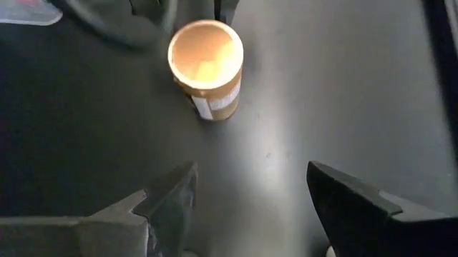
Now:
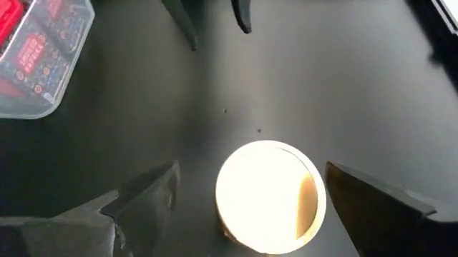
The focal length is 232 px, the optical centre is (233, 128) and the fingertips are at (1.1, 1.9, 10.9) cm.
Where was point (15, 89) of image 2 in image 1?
out of view
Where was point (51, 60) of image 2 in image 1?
out of view
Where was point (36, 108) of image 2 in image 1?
[45, 16]
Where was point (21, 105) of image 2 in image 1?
[32, 13]
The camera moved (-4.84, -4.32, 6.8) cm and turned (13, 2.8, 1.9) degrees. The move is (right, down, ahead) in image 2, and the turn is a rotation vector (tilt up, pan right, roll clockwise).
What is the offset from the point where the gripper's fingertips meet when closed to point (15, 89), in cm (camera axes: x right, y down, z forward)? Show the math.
Match in image 1: out of view, so can't triangulate
Depth ≈ 21.6 cm
Right of the camera ≈ -20.5 cm
Down from the camera ≈ -3.7 cm
Offset = (right, down, depth) - fingertips = (-20.5, -3.7, 21.6) - (1.1, 1.9, 10.9) = (-21.6, -5.6, 10.7) cm
Between the fingers? no
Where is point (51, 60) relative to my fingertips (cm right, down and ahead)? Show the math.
Match in image 1: out of view, so can't triangulate
Depth ≈ 24.6 cm
Right of the camera ≈ -19.6 cm
Down from the camera ≈ -7.4 cm
Offset = (right, down, depth) - fingertips = (-19.6, -7.4, 24.6) - (1.1, 1.9, 10.9) = (-20.7, -9.3, 13.7) cm
Between the fingers? no
